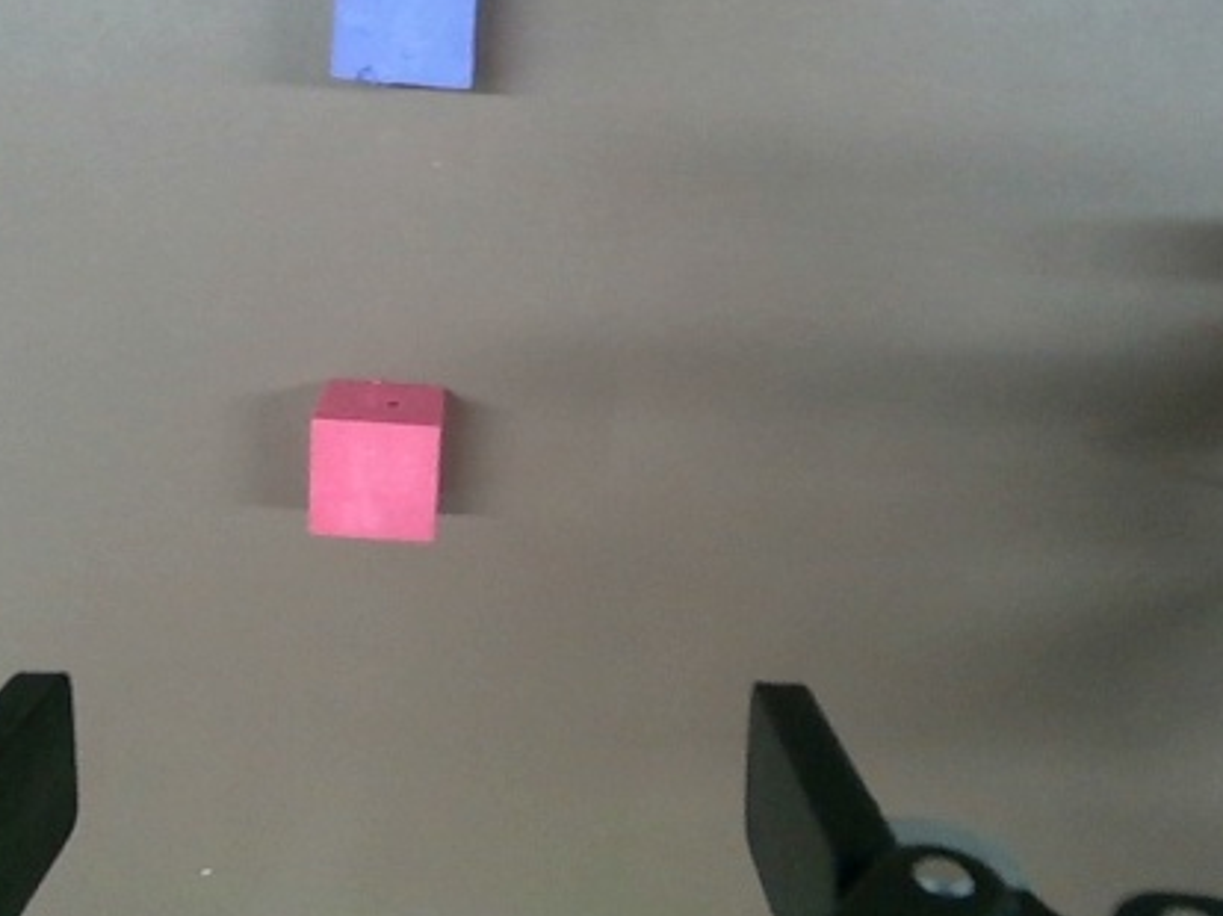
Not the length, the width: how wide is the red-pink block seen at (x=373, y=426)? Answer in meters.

Approx. 0.060 metres

